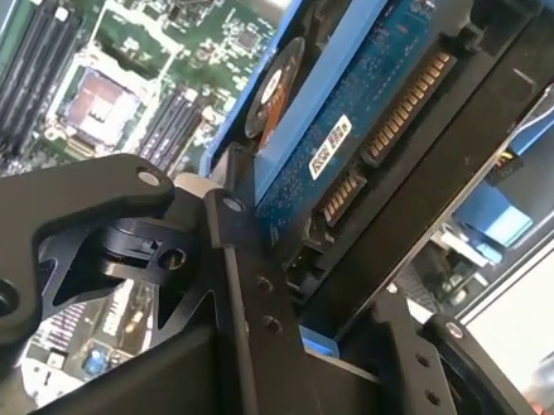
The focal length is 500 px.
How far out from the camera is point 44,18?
1.336 ft

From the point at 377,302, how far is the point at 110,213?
2.47 inches

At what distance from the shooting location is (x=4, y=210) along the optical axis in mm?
80

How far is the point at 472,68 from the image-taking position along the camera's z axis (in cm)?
9.3

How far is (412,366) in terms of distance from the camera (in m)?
0.09

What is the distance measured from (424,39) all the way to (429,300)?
0.33m

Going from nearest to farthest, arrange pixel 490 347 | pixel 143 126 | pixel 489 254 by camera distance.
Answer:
pixel 489 254 → pixel 143 126 → pixel 490 347

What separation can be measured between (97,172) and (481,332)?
0.61 metres

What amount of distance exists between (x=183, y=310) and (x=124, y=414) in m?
0.04

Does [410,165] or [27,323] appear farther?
[410,165]

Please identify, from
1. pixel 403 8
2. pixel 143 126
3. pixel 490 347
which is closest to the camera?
pixel 403 8

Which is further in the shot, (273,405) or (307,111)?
(307,111)

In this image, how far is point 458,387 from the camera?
109 mm

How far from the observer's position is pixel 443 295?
0.41 m

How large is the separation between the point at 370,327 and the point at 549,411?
3.276ft

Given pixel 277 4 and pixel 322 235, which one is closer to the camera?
pixel 322 235

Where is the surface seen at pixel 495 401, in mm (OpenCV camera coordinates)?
(45, 40, 102)

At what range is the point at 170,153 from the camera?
18.39 inches

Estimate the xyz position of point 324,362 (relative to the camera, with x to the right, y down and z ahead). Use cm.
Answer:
(0.9, 2.9, 9.4)

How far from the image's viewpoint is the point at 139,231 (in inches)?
4.01

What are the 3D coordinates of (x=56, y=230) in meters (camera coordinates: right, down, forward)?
(-0.037, 0.004, 0.083)

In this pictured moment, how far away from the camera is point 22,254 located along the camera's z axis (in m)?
0.07

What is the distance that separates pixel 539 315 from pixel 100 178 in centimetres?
63.8
